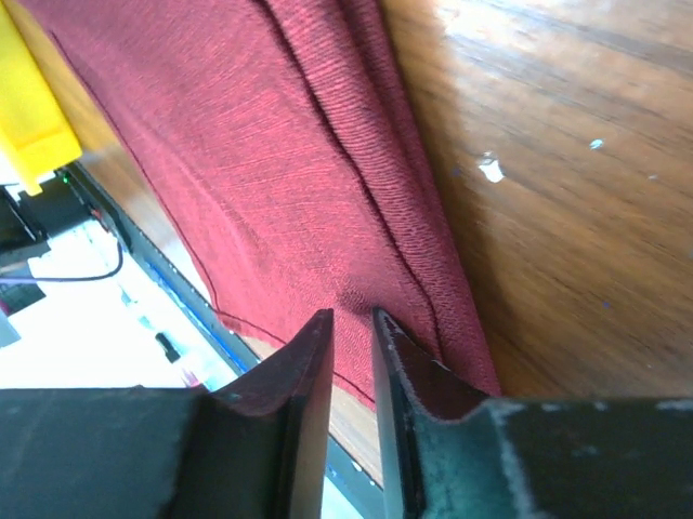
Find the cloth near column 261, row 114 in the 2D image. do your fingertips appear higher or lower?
The fingertips are lower in the 2D image.
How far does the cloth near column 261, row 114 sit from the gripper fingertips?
Measured from the fingertips, the cloth near column 261, row 114 is 2.9 inches away.
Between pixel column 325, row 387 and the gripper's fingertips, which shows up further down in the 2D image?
Pixel column 325, row 387 is further down in the 2D image.
